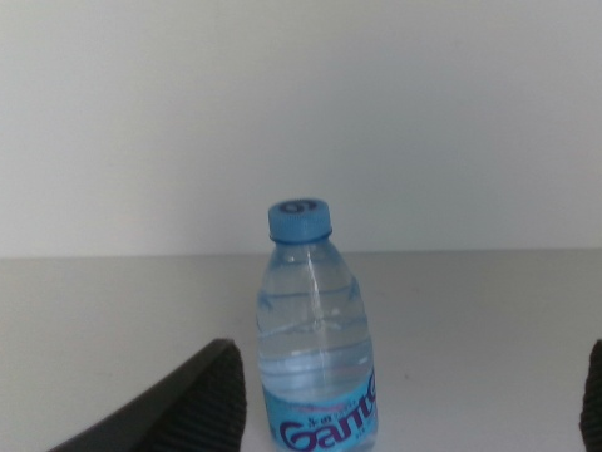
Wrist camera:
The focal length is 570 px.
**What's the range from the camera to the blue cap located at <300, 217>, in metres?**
Its depth is about 0.301 metres.

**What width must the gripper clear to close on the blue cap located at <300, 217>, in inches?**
Looks like 1.3 inches.

